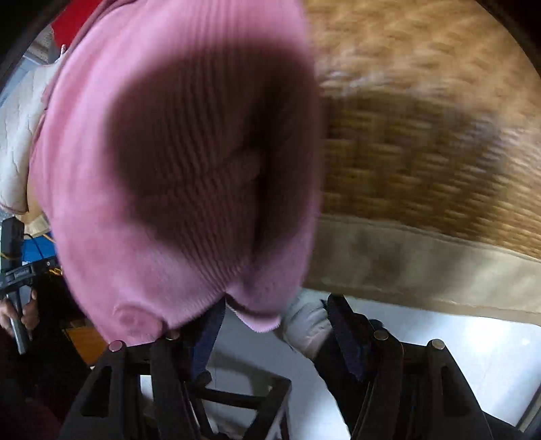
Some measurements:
Estimate depth: point (196, 369). (in cm) Tell me briefly. It's about 6.5 cm away.
When you look at this photo, can you tell me which of the two, point (144, 296) or point (227, 357), is positioned farther away from the camera that took it? Tell me briefly. Point (227, 357) sits farther back.
Which one is deeper in the image, point (245, 358) or point (155, 320)? Tell me briefly. Point (245, 358).
Depth reading at point (141, 297)? (in cm) Tell me briefly. It's 6.9 cm away.
Find the depth of point (177, 351). (in cm) Tell me briefly. Approximately 6.6 cm.
